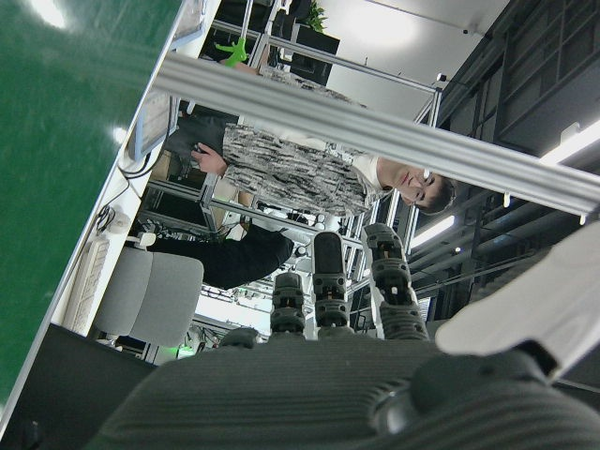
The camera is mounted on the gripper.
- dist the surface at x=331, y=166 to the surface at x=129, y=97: 134.1 cm
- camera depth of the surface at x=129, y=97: 38.9 cm
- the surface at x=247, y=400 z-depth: 11.3 cm
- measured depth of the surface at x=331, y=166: 169.6 cm
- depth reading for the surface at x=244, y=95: 64.0 cm
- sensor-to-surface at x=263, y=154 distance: 163.6 cm
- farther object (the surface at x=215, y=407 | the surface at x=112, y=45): The surface at x=112, y=45
